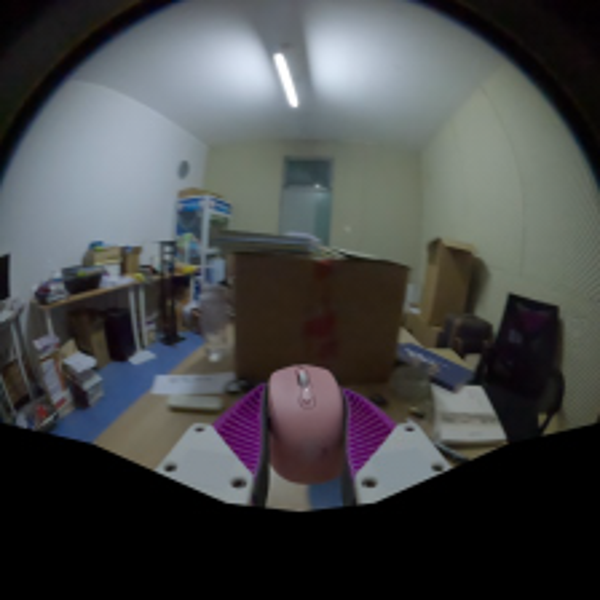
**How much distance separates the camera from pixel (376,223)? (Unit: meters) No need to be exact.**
about 3.65 meters

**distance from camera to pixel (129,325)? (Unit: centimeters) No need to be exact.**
about 185 centimeters

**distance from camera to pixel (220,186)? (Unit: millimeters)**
about 3736 millimeters

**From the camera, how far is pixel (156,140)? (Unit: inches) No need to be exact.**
about 87 inches

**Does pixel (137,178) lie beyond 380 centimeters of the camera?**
no

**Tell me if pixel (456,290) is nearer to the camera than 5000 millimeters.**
yes

